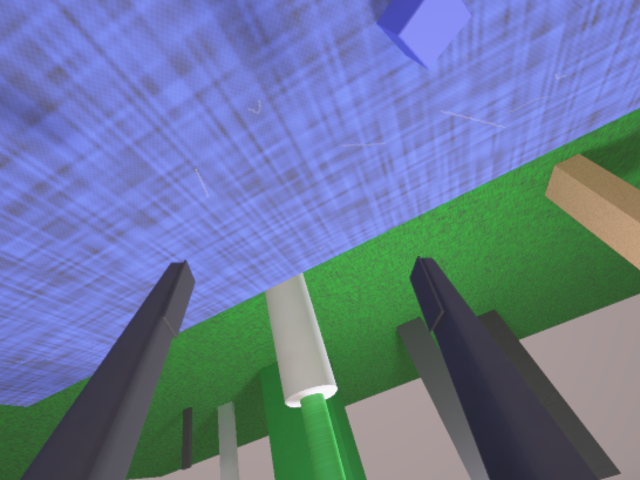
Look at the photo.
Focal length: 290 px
Order the block at column 424, row 15 and the spot at pixel column 267, row 279 by distance to the camera: which is closest?
[A] the block at column 424, row 15
[B] the spot at pixel column 267, row 279
Answer: A
From the camera, how far is the spot at pixel column 260, row 123?
[A] 0.25 meters
[B] 0.71 meters
[C] 0.42 meters
[D] 0.14 meters
Answer: D
For the log: distance between the spot at pixel column 267, row 279 and the block at column 424, row 15?
[A] 0.37 meters
[B] 0.10 meters
[C] 0.19 meters
Answer: C
Checking: how far is the spot at pixel column 297, row 83 from my camera right now?
[A] 0.22 meters
[B] 0.14 meters
[C] 0.09 meters
[D] 0.34 meters
Answer: B
How far is the spot at pixel column 567, row 187 from me, looking through this camera?
[A] 1.89 meters
[B] 1.30 meters
[C] 2.74 meters
Answer: B
Distance from camera: which is greater, the spot at pixel column 538, row 370 or the spot at pixel column 36, row 151?
[A] the spot at pixel column 538, row 370
[B] the spot at pixel column 36, row 151
Answer: A
What depth would a depth sensor at the camera report for the spot at pixel column 212, row 66?
[A] 0.09 meters
[B] 0.12 meters
Answer: B
